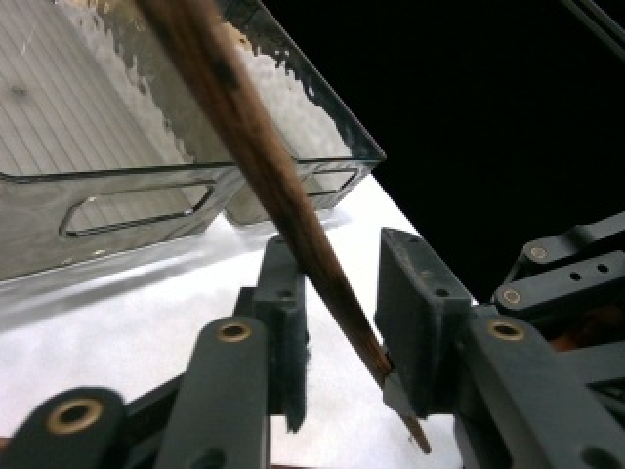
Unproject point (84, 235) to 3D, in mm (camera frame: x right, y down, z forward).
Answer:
(-110, 0, 203)

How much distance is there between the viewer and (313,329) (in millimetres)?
311

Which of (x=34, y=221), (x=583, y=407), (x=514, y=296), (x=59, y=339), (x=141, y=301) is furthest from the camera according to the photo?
(x=141, y=301)

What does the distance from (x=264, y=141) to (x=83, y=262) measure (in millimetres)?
203

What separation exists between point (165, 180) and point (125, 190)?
0.065 feet

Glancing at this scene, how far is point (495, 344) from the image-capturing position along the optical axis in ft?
0.215

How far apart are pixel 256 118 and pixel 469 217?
3.739ft

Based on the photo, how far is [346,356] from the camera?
316 mm

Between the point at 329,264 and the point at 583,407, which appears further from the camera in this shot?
the point at 329,264

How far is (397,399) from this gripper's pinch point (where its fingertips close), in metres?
0.046

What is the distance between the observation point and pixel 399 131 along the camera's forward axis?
115.8 centimetres

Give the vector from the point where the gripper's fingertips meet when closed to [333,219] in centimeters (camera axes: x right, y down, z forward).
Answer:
(1.2, -2.2, 31.2)

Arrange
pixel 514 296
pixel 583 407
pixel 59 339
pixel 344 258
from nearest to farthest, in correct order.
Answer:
pixel 583 407 < pixel 514 296 < pixel 59 339 < pixel 344 258

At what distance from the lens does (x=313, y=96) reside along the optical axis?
440 mm

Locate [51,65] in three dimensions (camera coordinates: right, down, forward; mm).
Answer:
(-187, -121, 300)

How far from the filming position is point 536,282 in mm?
143

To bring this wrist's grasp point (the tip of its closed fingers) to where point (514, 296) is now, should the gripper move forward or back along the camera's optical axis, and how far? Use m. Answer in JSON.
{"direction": "forward", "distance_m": 0.027}

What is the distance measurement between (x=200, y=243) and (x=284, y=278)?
221 millimetres

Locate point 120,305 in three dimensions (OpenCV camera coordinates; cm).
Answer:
(-10.3, 3.8, 22.6)

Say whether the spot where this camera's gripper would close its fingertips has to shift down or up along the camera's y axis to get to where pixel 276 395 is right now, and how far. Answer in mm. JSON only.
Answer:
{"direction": "down", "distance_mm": 21}

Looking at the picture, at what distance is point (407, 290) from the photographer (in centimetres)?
8.4

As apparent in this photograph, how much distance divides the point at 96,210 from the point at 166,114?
94mm

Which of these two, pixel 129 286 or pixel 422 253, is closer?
pixel 422 253

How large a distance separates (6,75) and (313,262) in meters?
0.296

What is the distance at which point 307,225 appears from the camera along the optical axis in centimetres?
7.3

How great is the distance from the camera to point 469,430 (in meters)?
0.070

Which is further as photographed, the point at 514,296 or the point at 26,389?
the point at 26,389
